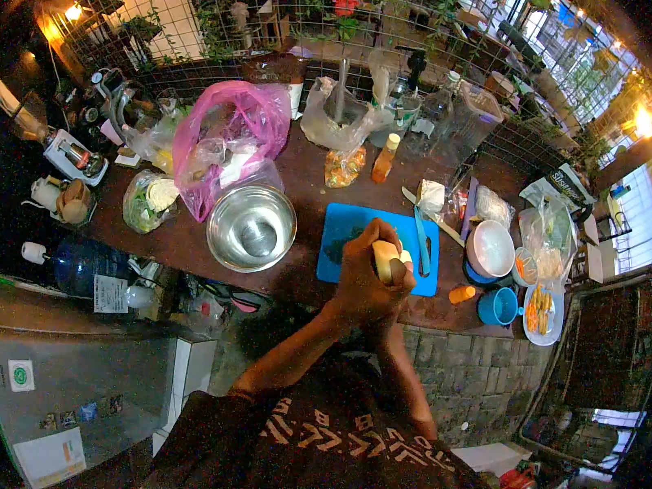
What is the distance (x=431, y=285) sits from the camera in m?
0.574

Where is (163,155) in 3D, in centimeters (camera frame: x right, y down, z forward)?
(-43.2, -24.6, 54.3)

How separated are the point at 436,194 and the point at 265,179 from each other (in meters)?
0.441

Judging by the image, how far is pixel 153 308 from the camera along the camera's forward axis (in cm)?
93.4

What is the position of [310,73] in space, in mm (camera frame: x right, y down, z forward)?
(-36, -510, 618)

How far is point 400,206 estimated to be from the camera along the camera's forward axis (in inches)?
25.24

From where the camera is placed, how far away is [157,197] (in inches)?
21.76

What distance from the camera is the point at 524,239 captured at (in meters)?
0.616

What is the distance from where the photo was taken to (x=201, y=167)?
53.8 centimetres

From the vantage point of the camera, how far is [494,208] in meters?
0.602

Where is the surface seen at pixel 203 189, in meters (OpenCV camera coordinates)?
(-0.304, -0.139, 0.563)

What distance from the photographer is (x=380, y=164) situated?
587mm

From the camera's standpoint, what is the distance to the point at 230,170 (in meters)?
0.599

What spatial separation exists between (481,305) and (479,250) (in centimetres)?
14.9
